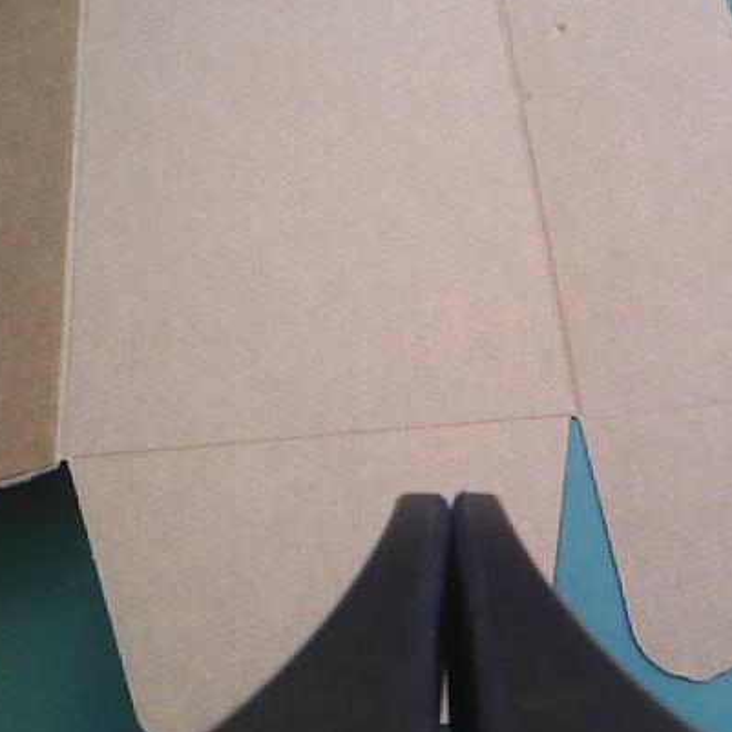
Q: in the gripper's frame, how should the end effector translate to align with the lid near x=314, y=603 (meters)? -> 0.041 meters left, 0.113 meters down
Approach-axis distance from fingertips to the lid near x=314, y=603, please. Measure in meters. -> around 0.134 meters
